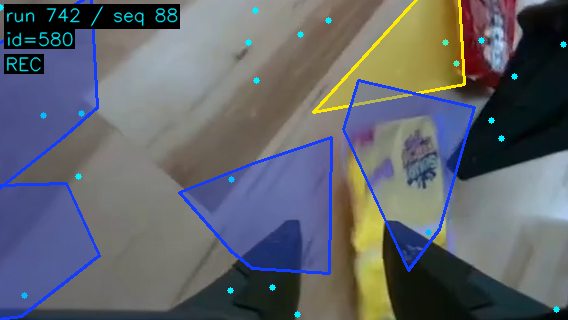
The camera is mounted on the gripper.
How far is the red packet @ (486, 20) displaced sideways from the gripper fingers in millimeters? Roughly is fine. 75 to the right
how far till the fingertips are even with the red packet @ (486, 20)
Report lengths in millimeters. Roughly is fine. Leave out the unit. 98
